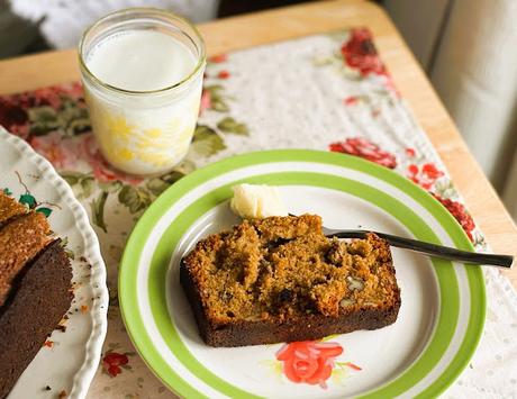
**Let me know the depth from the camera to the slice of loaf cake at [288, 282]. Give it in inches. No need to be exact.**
Roughly 22 in.

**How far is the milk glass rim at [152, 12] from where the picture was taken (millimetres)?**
Roughly 643 mm.

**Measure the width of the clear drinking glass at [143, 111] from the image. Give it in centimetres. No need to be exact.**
Roughly 6 cm.

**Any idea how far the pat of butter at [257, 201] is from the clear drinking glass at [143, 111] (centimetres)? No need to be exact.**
Roughly 8 cm.

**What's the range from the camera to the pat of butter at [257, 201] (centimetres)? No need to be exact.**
Roughly 61 cm.

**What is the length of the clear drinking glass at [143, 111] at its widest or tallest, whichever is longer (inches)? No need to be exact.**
Roughly 4 in.

